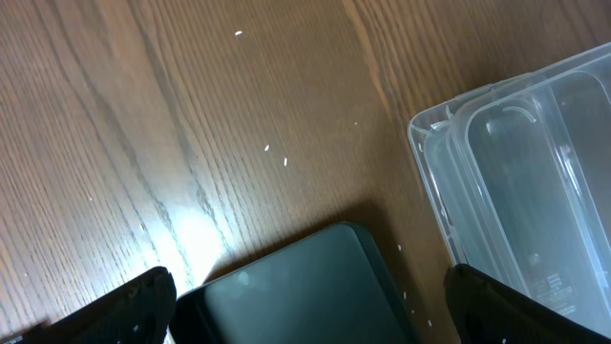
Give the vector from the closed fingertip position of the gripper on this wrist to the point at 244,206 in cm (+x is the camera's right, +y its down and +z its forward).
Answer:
(-5.9, -0.1, 20.0)

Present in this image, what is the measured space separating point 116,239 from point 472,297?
12.39 inches

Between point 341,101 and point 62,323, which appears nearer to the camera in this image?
point 62,323

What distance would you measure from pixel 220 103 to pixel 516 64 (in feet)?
0.94

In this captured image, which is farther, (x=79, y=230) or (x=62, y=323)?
(x=79, y=230)

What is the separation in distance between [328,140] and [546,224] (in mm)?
222

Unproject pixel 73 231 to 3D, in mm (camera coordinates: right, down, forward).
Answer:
(-226, 57, 295)

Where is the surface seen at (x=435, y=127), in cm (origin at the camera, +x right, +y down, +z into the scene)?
(12.1, -4.3, 29.2)

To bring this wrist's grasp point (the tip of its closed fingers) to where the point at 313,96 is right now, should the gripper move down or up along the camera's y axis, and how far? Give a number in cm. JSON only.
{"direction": "up", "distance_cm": 10.5}

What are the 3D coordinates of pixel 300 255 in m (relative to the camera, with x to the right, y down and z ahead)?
(-0.007, 0.079, 0.294)

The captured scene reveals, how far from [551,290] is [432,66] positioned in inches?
9.50

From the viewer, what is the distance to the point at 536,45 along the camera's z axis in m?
0.29

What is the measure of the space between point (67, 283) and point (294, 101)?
280mm

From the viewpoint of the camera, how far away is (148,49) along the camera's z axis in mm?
292

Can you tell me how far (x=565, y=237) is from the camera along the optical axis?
0.959ft

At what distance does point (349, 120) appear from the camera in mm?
294

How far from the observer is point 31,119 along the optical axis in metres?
0.29

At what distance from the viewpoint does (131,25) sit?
0.29m

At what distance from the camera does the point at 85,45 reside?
29.2 cm

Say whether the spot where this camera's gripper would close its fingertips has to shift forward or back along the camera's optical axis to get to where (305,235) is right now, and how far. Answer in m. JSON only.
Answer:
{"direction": "forward", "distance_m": 0.201}

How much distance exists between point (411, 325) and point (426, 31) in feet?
0.92

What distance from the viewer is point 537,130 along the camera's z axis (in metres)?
0.29

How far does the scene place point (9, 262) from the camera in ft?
0.97

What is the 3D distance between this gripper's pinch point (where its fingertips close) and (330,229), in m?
0.20

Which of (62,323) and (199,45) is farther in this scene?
(199,45)
